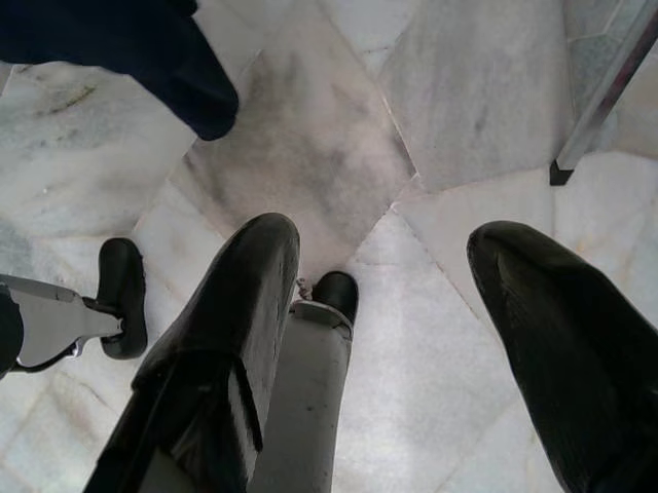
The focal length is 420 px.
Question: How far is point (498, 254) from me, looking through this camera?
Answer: 8.7 cm.

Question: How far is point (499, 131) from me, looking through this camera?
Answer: 62.3 cm.

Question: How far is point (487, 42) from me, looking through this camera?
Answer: 62.4 cm.

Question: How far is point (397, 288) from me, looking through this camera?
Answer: 63.8 cm.

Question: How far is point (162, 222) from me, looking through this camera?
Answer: 66.9 cm.

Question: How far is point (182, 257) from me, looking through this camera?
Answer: 66.7 cm.

